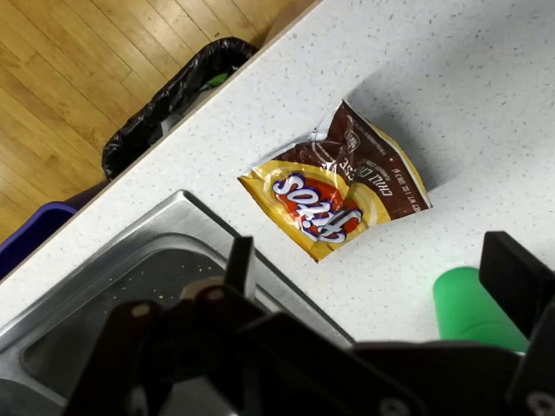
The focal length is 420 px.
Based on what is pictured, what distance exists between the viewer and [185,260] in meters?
0.45

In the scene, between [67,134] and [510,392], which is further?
[67,134]

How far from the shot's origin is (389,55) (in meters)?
0.32

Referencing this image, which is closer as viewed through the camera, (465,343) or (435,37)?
(465,343)

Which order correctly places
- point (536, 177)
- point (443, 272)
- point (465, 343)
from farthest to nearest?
point (443, 272) > point (536, 177) > point (465, 343)

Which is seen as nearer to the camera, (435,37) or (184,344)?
(184,344)

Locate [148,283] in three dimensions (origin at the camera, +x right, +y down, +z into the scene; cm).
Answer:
(-14.5, 8.5, 48.0)

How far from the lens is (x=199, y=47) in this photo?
1.17m

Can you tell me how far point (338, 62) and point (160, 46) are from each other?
0.99 metres

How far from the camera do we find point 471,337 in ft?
1.16

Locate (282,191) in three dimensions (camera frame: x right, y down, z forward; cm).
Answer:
(0.4, -1.4, 35.4)

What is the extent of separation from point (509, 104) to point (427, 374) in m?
0.31

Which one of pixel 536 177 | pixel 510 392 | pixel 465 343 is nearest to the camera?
pixel 510 392

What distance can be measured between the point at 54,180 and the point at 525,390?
1.62 metres

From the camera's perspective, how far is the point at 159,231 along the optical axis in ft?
1.40

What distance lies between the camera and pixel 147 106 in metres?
0.77

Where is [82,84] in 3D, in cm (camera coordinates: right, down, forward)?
(-57.5, -36.7, 127.1)

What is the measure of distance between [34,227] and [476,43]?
95.2 cm

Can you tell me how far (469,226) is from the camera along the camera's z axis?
0.40 m

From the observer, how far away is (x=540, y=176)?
36.6 cm

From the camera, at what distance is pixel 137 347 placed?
0.313 ft

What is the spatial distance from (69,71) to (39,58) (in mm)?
89

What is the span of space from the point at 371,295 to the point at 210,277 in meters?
0.18
